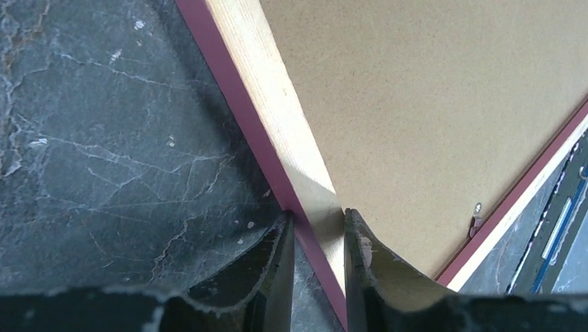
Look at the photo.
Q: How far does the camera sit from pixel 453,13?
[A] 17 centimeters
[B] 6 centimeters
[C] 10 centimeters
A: A
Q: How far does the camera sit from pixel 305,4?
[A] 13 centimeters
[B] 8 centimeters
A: A
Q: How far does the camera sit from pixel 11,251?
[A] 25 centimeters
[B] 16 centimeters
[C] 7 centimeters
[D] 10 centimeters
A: D
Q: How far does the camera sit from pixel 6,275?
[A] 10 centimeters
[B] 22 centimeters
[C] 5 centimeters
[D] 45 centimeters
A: A
